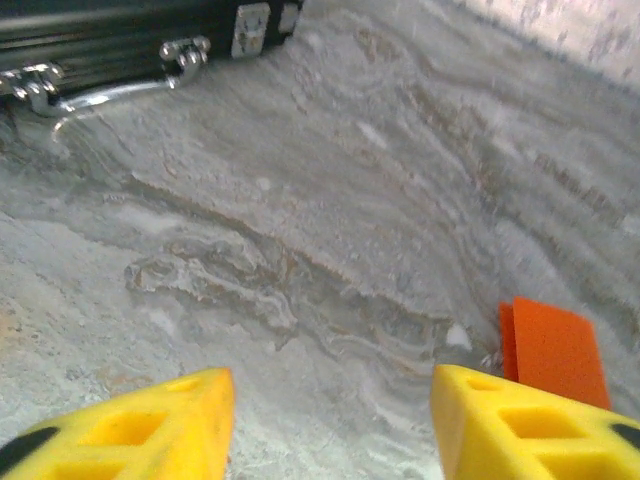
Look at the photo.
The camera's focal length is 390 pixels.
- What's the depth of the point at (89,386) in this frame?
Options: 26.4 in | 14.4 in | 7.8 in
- 7.8 in
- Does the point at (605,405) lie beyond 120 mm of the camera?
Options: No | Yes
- Yes
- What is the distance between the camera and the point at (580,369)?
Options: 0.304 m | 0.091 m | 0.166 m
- 0.304 m
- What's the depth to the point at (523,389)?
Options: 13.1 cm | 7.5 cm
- 7.5 cm
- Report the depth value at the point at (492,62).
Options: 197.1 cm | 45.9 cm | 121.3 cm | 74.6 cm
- 45.9 cm
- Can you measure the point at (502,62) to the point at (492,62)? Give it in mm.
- 17 mm.
